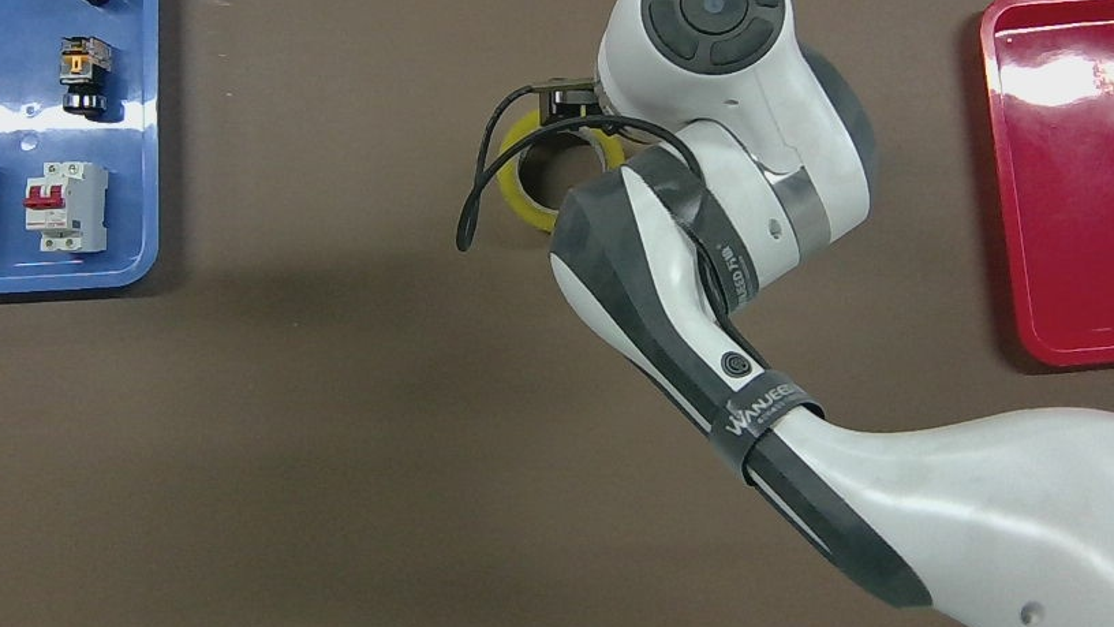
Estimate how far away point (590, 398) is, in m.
0.840
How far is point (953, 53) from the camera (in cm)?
87.1
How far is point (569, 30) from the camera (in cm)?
87.5
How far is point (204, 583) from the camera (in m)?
0.815
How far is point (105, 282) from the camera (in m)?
0.820
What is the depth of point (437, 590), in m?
0.817
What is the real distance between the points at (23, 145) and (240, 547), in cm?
41.1
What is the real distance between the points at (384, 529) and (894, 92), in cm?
60.7
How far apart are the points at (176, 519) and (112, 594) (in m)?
0.082
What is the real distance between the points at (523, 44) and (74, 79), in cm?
40.5
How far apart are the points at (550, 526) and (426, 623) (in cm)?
13.6
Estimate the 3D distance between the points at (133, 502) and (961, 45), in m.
0.849
